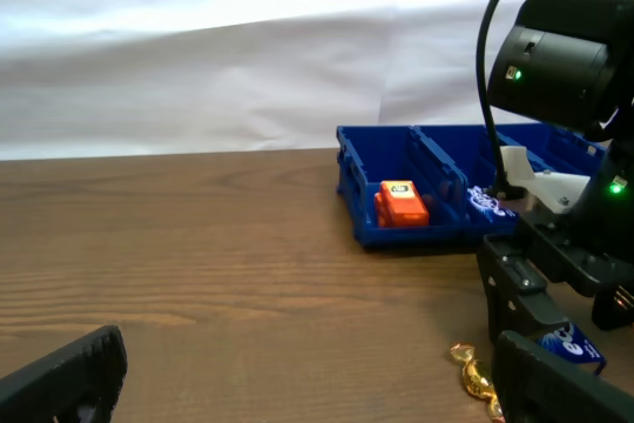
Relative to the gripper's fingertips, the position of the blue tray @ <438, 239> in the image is higher.
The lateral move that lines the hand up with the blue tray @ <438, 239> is 4.8 in to the right.
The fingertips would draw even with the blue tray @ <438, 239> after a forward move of 10.6 in.
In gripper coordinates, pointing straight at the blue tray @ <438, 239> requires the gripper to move down.
